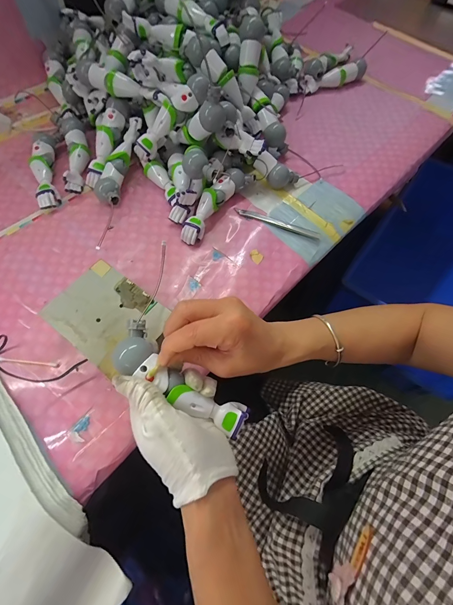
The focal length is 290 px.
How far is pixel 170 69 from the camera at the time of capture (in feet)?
1.417

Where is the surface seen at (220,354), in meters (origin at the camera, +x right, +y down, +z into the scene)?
(-0.005, 0.047, 0.265)

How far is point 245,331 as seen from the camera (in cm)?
24.5

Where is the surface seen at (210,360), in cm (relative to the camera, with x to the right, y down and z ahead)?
(-1.5, 5.3, 26.6)

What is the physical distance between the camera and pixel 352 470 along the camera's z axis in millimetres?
366

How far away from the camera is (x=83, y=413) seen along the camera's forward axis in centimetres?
32.4

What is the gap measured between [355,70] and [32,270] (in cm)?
69.2

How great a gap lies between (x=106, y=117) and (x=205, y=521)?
1.741ft

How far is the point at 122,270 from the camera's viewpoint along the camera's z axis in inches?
15.93

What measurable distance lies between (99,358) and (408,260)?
1172mm

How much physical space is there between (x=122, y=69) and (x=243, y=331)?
18.65 inches

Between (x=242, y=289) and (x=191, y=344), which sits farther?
(x=242, y=289)

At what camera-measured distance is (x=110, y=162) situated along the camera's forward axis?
1.441 feet

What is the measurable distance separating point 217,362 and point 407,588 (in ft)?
0.630

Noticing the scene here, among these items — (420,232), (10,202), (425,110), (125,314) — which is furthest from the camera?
(420,232)

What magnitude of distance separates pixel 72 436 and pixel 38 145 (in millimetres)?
443

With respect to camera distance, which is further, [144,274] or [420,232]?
[420,232]

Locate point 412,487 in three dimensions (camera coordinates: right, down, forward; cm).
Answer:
(14.6, 14.5, 22.8)

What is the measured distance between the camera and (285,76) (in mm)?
557

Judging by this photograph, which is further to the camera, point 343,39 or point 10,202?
point 343,39

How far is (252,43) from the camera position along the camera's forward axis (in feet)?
1.384

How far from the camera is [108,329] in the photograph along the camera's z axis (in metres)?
0.310

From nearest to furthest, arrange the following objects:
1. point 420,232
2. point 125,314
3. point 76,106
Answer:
point 125,314 → point 76,106 → point 420,232
